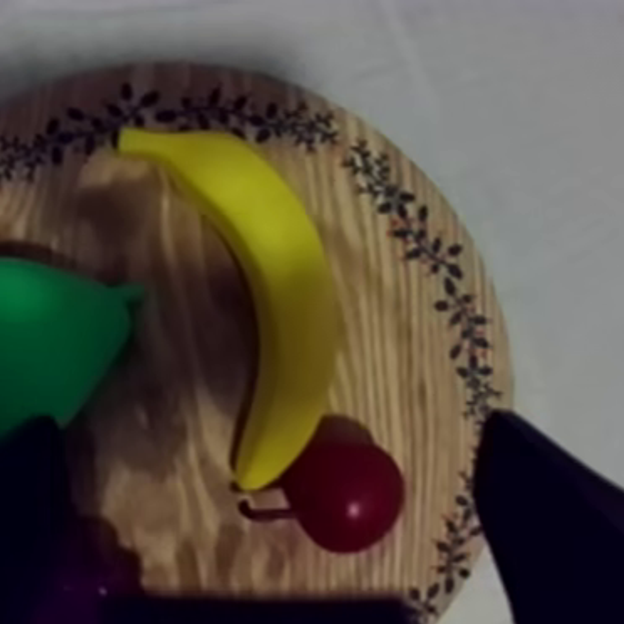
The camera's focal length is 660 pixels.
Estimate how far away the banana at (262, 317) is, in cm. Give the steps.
Physical span ≈ 12.6 cm
Edges: (197, 133), (307, 443)
Span in the image = √((307 − 197)² + (443 − 133)²) = 329 px
Depth = focal length × physical span ÷ span in the image = 660 × 12.6 ÷ 329 = 25.3 cm
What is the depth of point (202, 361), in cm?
26.4
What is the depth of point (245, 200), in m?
0.237
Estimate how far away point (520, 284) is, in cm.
31.6
